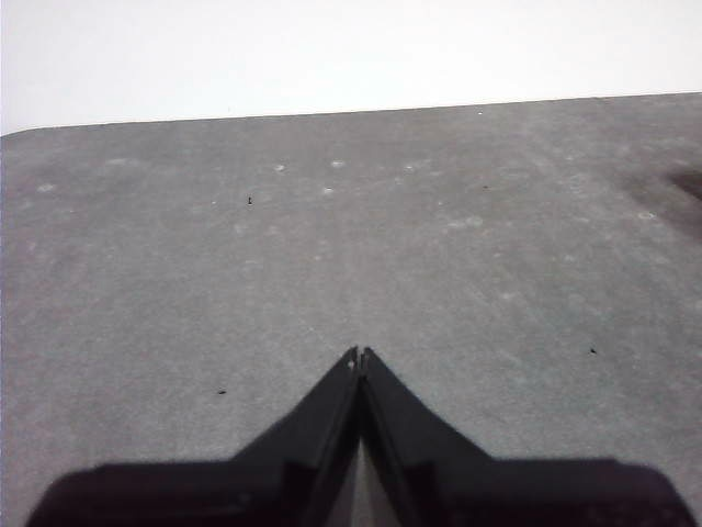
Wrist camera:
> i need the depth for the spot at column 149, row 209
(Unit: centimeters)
46.6 centimeters
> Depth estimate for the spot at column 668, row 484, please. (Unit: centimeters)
5.6 centimeters
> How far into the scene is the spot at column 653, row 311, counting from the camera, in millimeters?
330 millimeters
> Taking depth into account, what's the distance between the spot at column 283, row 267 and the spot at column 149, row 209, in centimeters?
17.0 centimeters
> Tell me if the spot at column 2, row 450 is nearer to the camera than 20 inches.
yep
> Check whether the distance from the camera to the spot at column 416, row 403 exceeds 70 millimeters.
yep
